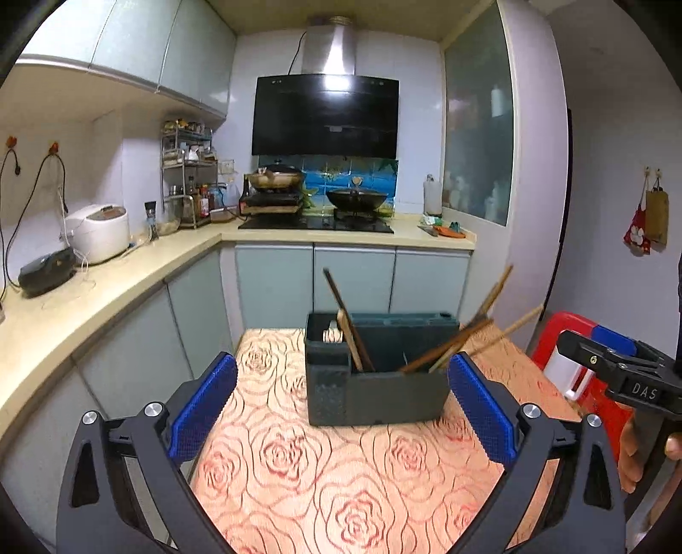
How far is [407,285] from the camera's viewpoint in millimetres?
1207

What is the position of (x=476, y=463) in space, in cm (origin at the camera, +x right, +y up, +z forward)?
(19.7, -26.1, 27.4)

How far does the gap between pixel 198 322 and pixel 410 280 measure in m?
0.95

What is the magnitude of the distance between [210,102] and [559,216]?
6.035ft

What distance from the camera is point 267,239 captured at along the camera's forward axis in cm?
111.8

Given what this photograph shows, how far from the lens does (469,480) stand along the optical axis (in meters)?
0.25

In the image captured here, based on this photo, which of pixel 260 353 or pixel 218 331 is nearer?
pixel 260 353

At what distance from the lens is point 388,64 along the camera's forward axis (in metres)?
1.23

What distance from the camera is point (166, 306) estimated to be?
703mm

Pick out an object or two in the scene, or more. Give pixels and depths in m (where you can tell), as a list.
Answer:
- kitchen counter (85,298)
- dark green utensil holder (375,384): 0.317 m
- rose-patterned tablecloth (341,477): 0.272 m
- rice cooker (100,232)

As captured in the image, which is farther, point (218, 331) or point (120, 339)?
point (218, 331)

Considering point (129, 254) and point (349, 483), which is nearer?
point (349, 483)

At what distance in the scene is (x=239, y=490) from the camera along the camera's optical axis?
236 mm

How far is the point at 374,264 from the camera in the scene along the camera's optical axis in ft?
3.82

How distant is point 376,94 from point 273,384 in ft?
5.01

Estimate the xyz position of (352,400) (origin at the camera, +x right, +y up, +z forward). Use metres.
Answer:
(0.016, -0.159, 0.329)

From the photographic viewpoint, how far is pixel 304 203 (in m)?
1.59

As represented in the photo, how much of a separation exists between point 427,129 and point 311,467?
1763 mm
